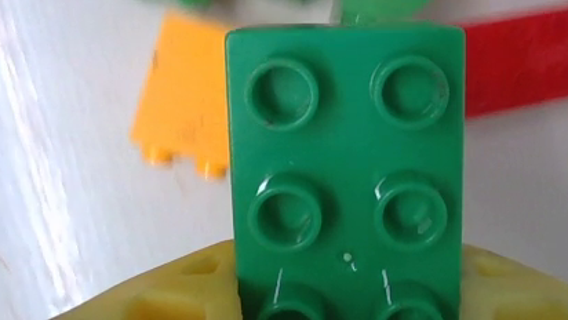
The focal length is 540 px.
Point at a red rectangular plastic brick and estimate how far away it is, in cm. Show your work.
Location: (559, 53)
Opposite edges: (530, 14), (545, 101)
Size in the image = √((545 − 530)² + (101 − 14)²) = 88 px
Real size ≈ 2.9 cm
Distance from the camera = focal length × real size ÷ size in the image = 540 × 2.9 ÷ 88 = 17.8 cm
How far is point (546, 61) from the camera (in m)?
0.18
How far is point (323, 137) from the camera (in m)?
0.07
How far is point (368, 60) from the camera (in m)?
0.07
